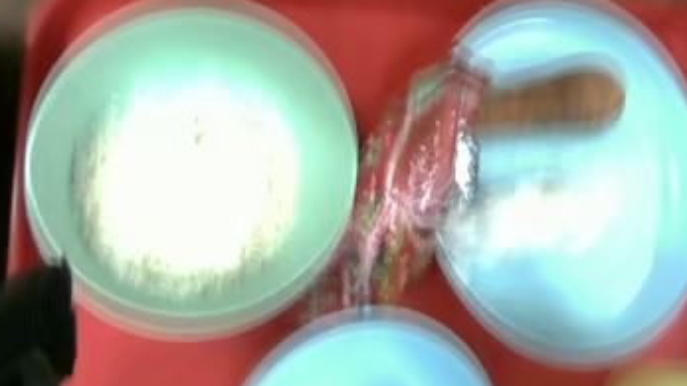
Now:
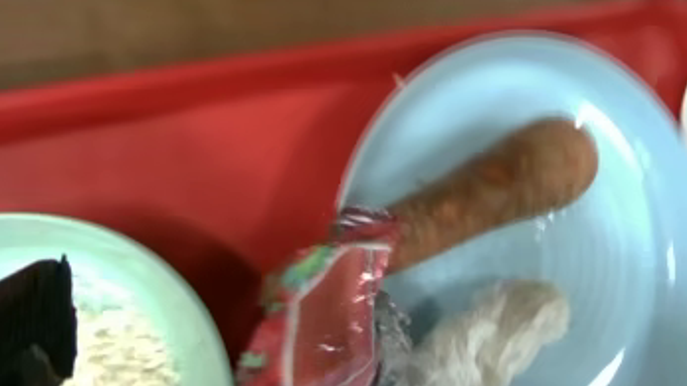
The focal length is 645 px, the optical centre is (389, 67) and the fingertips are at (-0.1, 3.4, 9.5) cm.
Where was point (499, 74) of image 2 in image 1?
[558, 30]
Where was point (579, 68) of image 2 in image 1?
[620, 42]
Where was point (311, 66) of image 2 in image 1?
out of view
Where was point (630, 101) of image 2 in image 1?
[655, 75]
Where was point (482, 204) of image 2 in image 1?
[537, 105]
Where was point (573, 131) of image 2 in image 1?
[608, 81]
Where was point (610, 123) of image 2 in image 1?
[637, 88]
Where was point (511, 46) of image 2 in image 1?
[571, 12]
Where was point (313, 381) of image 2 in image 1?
[410, 173]
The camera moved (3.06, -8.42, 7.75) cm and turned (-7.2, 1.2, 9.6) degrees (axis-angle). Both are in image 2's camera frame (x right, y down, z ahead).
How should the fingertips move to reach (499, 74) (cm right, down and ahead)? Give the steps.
Same point in image 1: (558, 30)
Lens distortion: small
With the camera's turn undone = (558, 30) rotated by (7.2, -1.2, -9.6) degrees = (531, -79)
Parallax in y = -79 - 74 = -153 px
Pixels from centre = -79 - 67 = -146 px
Depth = (focal length · move down - pixels from centre · move ahead) / parallax = (645 · (-8.42) - (-146) · 7.75) / (-153) = (-5430.9 - (-1131.5)) / (-153) = -4299.4 / (-153) = 28.1 cm
Right of the camera = (x - centre x) · depth / focal length = (499 - 389) · 28.1 / 645 = 4.8 cm
Down from the camera = (y - centre y) · depth / focal length = (74 - 67) · 28.1 / 645 = 0.3 cm
From the fingertips = (right, down, depth) - fingertips = (4.8, 0.3, 28.1) - (-0.1, 3.4, 9.5) = (4.9, -3.1, 18.6) cm
Would the fingertips close on that exact spot? no
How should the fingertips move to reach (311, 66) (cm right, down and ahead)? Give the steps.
Same point in image 1: out of view, so can't triangulate
Depth ≈ 24.7 cm
Right of the camera = (x - centre x) · depth / focal length = (311 - 389) · 24.7 / 645 = -3.0 cm
Down from the camera = (y - centre y) · depth / focal length = (66 - 67) · 24.7 / 645 = 0.0 cm
From the fingertips = (right, down, depth) - fingertips = (-3.0, 0.0, 24.7) - (-0.1, 3.4, 9.5) = (-2.9, -3.4, 15.2) cm
Would the fingertips close on that exact spot? no
